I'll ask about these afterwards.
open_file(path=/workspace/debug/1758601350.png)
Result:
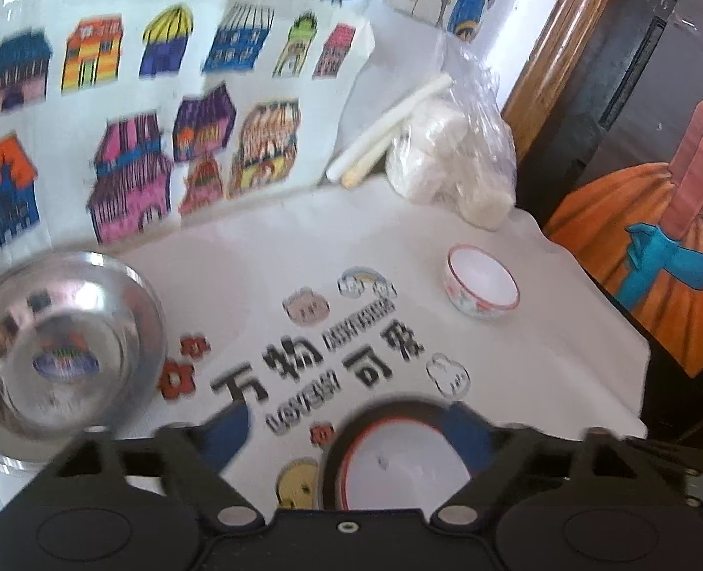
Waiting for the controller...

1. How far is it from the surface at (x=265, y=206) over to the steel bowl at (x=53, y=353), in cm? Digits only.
25.8
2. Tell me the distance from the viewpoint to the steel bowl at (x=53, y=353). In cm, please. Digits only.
19.1
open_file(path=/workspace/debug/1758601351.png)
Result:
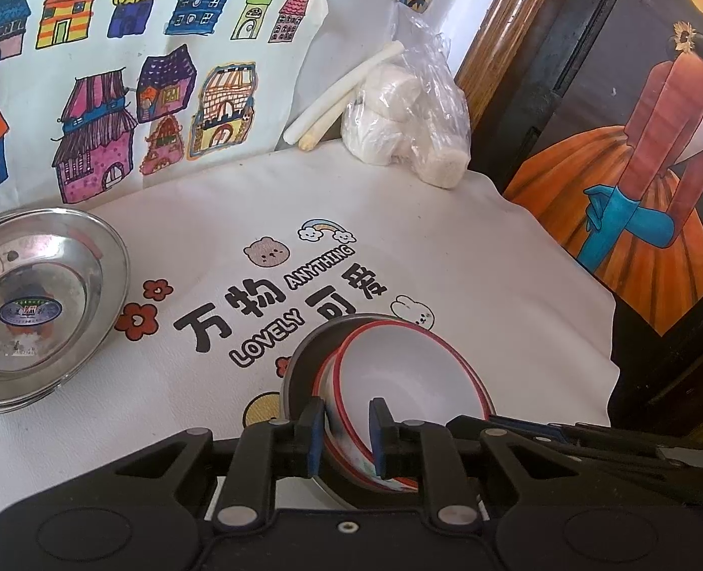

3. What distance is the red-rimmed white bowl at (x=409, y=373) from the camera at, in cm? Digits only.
19.1
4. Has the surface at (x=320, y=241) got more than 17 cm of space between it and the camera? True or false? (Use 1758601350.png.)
true
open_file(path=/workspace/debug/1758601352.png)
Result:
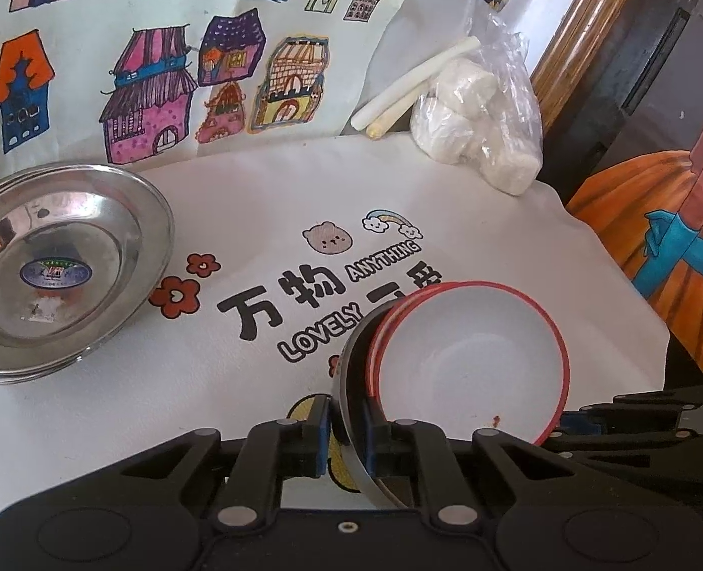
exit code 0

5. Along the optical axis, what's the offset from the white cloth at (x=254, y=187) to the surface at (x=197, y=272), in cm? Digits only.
-7.8
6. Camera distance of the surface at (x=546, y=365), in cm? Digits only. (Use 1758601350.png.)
36.4
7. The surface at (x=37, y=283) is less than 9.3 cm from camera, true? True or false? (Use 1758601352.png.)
false
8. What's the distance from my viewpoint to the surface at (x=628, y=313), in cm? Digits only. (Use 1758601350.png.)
75.9
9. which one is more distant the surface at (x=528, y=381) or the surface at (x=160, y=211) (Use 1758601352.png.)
surface at (x=160, y=211)
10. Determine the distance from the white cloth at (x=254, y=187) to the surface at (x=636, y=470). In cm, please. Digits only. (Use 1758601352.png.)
31.0
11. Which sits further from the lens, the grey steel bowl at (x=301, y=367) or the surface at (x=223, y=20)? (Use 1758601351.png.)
surface at (x=223, y=20)
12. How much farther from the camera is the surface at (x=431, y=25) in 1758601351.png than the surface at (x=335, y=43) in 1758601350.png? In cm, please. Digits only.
22.6
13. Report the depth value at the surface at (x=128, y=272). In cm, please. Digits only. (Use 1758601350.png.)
23.1
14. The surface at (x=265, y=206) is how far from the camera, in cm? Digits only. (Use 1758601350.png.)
38.7
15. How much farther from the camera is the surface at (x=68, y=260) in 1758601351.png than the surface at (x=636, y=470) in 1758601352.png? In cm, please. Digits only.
11.9
